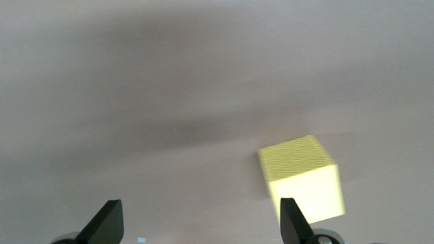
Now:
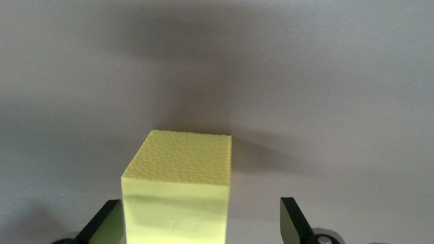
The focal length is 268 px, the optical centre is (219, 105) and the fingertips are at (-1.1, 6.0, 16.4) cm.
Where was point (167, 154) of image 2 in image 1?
[282, 160]
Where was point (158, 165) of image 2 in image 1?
[284, 168]
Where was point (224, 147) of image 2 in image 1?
[314, 143]
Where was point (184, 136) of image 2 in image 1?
[283, 146]
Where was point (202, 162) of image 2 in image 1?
[307, 157]
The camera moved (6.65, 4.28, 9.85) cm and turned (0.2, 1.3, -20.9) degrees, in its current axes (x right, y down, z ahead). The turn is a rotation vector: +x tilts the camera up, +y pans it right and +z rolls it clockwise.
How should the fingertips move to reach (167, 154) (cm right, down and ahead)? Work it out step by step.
In image 1: (282, 160)
Lens distortion: small
Without the rotation = (282, 160) rotated by (-0.2, -1.3, 20.9) degrees = (252, 178)
Parallax in x = 252 − 167 = 85 px
Pixels from centre = 252 − 219 = 33 px
Depth = (focal length × move right − pixels from centre × move ahead) / parallax = (268 × 6.65 − 33 × 9.85) / 85 = (1782.2 − 325.05) / 85 = 1457.15 / 85 = 17.1 cm
Right of the camera = (x − centre x) × depth / focal length = (167 − 219) × 17.1 / 268 = -3.3 cm
Down from the camera = (y − centre y) × depth / focal length = (154 − 105) × 17.1 / 268 = 3.1 cm
Offset = (right, down, depth) − fingertips = (-3.3, 3.1, 17.1) − (-1.1, 6.0, 16.4) = (-2.2, -2.9, 0.7) cm
Between the fingers? no
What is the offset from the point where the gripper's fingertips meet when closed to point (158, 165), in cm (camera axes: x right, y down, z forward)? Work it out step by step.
In image 1: (284, 168)
Lens distortion: small
Without the rotation = (284, 168) rotated by (-0.2, -1.3, 20.9) degrees = (251, 187)
Parallax in x = 251 − 158 = 93 px
Pixels from centre = 251 − 219 = 32 px
Depth = (focal length × move right − pixels from centre × move ahead) / parallax = (268 × 6.65 − 32 × 9.85) / 93 = (1782.2 − 315.2) / 93 = 1467 / 93 = 15.8 cm
Right of the camera = (x − centre x) × depth / focal length = (158 − 219) × 15.8 / 268 = -3.6 cm
Down from the camera = (y − centre y) × depth / focal length = (165 − 105) × 15.8 / 268 = 3.5 cm
Offset = (right, down, depth) − fingertips = (-3.6, 3.5, 15.8) − (-1.1, 6.0, 16.4) = (-2.5, -2.5, -0.6) cm
Between the fingers? no
